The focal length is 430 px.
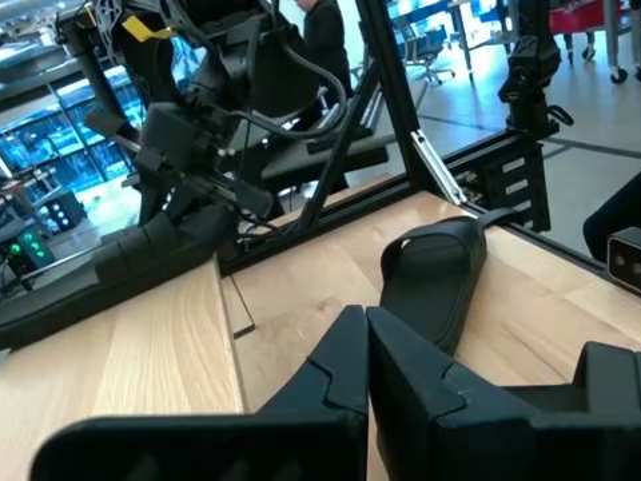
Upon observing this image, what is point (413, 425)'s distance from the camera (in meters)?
0.068

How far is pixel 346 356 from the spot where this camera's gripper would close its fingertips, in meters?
0.034

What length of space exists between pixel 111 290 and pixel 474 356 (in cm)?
34.0

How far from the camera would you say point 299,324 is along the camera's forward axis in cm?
54.1

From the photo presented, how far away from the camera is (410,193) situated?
78.3 centimetres

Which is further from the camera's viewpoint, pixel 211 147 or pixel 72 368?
pixel 211 147

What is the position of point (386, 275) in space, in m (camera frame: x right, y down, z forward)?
(0.080, 0.043, 0.526)

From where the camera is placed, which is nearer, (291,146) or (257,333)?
(257,333)

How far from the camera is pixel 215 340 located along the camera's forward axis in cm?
28.5

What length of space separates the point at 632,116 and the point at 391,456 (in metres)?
3.524

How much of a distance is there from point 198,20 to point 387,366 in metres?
0.369

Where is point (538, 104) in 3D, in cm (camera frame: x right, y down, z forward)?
(39.3, -24.4, 77.4)

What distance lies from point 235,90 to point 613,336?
0.375 metres

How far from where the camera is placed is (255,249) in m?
0.764

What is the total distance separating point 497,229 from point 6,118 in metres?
5.300

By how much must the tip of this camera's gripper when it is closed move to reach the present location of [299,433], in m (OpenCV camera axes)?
(-0.012, -0.005, -0.074)

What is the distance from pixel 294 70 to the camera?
349mm

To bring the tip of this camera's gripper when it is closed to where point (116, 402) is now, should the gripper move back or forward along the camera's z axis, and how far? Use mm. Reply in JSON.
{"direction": "forward", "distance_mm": 154}

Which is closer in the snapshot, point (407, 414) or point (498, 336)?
point (407, 414)

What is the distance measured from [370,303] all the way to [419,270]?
2.87 inches

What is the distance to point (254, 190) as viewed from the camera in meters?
0.393

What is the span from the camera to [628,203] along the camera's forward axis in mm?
761

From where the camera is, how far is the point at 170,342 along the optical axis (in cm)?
30.2

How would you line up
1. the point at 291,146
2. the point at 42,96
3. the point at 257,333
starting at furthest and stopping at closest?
the point at 42,96 → the point at 291,146 → the point at 257,333

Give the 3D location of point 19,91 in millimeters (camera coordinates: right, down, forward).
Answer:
(-3107, -1536, 4446)

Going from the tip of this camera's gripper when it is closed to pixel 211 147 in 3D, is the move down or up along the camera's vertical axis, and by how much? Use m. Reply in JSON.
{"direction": "up", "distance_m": 0.100}

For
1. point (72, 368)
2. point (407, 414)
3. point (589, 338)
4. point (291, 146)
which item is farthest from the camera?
point (291, 146)
